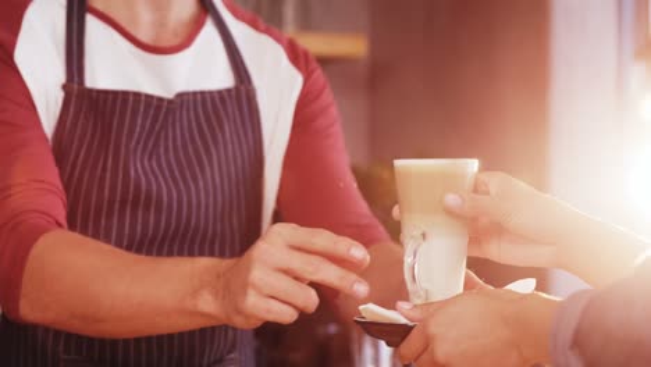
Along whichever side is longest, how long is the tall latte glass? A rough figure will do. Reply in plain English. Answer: The real-world length of the tall latte glass comes to approximately 14 cm.
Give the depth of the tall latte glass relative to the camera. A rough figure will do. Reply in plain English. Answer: Along the camera's viewing axis, the tall latte glass is 155 cm out.
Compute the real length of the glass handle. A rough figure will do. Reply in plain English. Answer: Physically, the glass handle is about 7 cm in length.
